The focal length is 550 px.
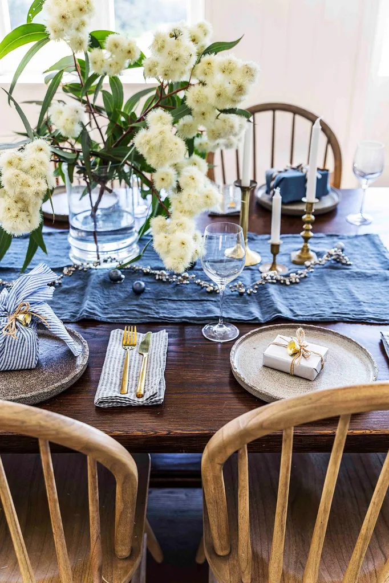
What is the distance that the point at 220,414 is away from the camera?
850 millimetres

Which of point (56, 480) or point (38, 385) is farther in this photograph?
point (56, 480)

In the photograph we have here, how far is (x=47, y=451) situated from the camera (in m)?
0.64

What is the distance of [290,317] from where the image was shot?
1.10 meters

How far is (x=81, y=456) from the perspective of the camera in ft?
3.71

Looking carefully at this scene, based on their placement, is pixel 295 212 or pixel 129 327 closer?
pixel 129 327

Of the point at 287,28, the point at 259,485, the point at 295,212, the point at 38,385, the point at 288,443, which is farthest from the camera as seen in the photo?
the point at 287,28

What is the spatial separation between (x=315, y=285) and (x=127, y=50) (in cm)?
63

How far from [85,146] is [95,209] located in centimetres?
17

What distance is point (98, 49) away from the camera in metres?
1.06

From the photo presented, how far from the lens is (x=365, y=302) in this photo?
1164 mm

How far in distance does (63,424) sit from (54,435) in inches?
0.6

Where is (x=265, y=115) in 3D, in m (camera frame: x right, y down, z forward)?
(0.38, -0.94, 2.94)

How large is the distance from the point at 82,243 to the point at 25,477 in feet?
1.71

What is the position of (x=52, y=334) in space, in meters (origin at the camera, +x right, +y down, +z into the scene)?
(-0.27, 0.08, 1.03)

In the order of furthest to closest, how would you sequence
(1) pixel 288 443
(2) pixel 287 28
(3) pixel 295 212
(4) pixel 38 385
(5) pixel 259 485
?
1. (2) pixel 287 28
2. (3) pixel 295 212
3. (5) pixel 259 485
4. (4) pixel 38 385
5. (1) pixel 288 443

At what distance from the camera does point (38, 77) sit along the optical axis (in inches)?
121

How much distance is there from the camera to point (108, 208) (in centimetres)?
126

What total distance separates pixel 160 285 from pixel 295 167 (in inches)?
25.6

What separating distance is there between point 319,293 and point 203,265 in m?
0.31

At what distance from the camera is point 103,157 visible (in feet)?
3.76

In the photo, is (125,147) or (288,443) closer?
(288,443)

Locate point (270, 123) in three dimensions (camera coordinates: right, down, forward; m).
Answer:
(0.40, -0.90, 2.95)
